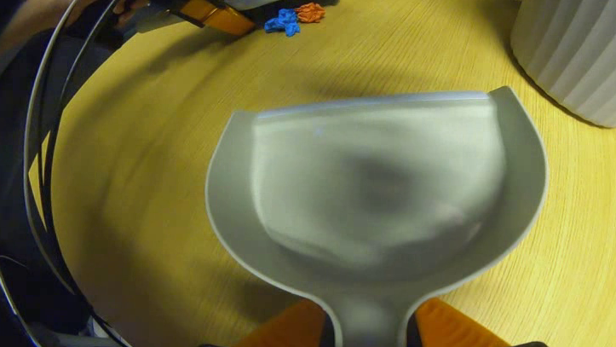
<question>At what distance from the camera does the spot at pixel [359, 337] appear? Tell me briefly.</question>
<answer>I'd say 9.1 cm.</answer>
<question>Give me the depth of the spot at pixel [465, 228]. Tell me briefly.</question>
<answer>The camera is 12.9 cm from the spot at pixel [465, 228].</answer>
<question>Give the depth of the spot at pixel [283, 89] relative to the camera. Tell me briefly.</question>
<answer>22.5 cm or so.</answer>
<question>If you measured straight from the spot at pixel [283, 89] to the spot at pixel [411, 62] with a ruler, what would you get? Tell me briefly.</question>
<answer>Close to 11.6 cm.</answer>
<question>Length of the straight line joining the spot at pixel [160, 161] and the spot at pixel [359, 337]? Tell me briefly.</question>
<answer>They're about 22.2 cm apart.</answer>
